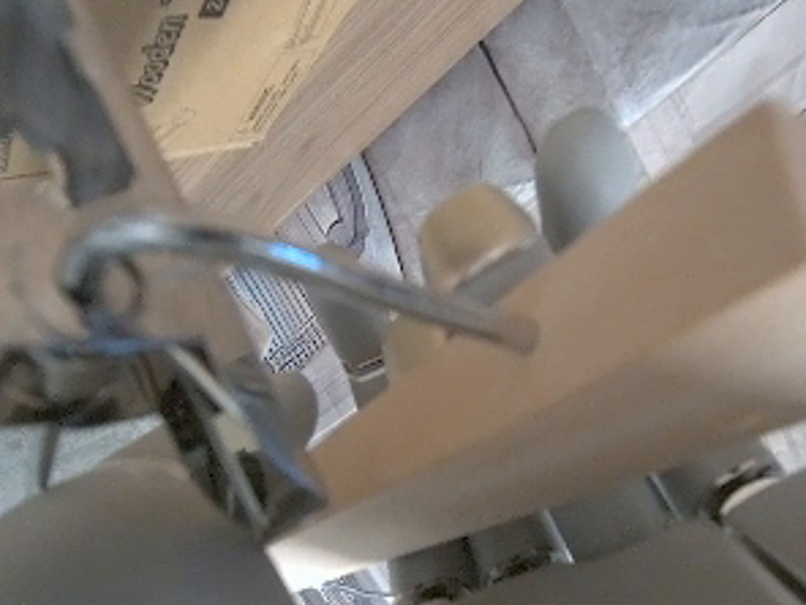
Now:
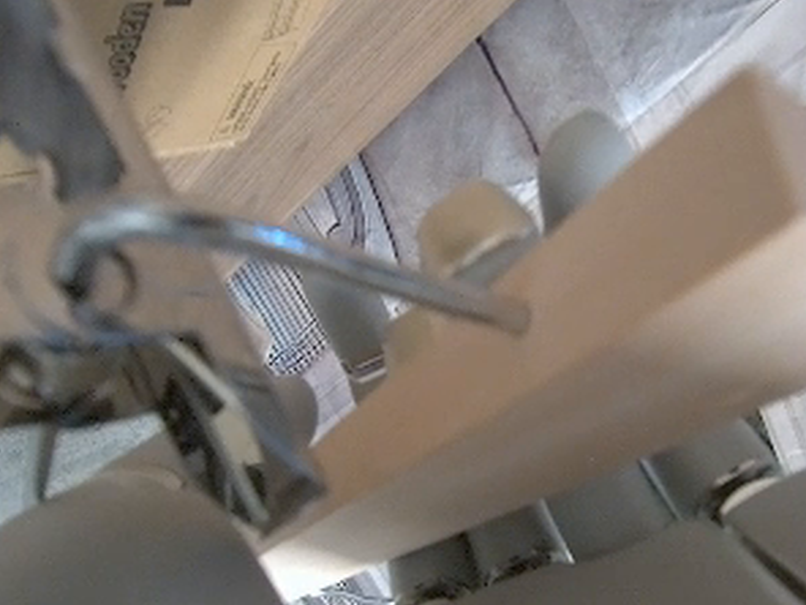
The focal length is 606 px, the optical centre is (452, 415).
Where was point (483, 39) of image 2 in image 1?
[485, 43]
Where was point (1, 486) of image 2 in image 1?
[1, 475]
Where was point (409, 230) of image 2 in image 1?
[410, 228]
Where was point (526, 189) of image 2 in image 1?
[525, 190]
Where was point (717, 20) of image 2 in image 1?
[712, 30]
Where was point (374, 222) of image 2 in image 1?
[375, 218]
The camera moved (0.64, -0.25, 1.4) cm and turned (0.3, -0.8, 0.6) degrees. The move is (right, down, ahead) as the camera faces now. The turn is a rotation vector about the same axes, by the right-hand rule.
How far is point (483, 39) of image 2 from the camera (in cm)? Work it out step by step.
In image 1: (485, 43)
Lens distortion: small, but non-square pixels can throw off triangulation
Estimated depth ≈ 49.2 cm
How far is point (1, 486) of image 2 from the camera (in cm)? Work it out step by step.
In image 1: (1, 475)
Lens distortion: small
Corrected for the turn = (1, 475) rotated by (-0.3, 0.8, -0.6) degrees = (14, 482)
Parallax in x = 14 − 1 = 13 px
Pixels from centre = 14 − 452 = -438 px
Depth = (focal length × move right − pixels from centre × move ahead) ÷ parallax = (606 × 0.64 − (-438) × 1.4) ÷ 13 = (387.84 − (-613.2)) ÷ 13 = 1001.04 ÷ 13 = 77.0 cm
